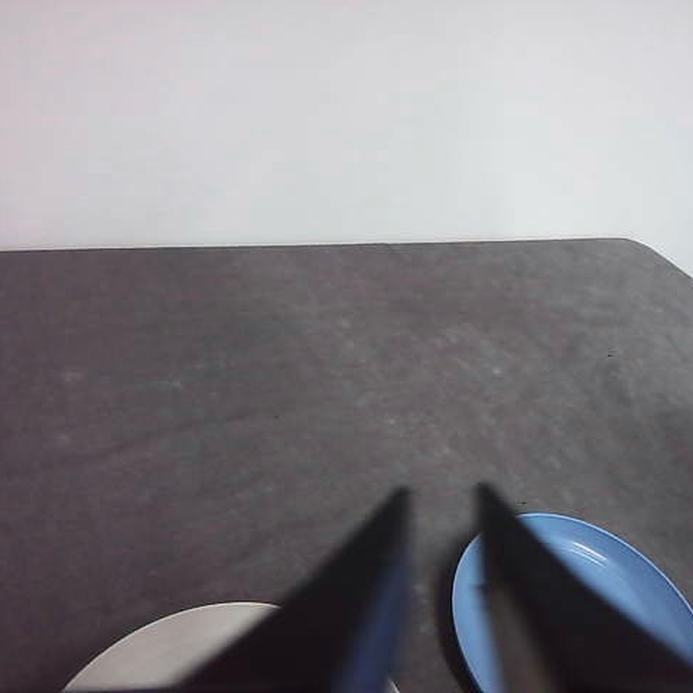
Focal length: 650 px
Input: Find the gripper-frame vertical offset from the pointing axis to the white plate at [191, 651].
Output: down: 23.3 cm
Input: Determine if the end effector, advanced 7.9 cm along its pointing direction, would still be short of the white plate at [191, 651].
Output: yes
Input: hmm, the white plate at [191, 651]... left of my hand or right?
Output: left
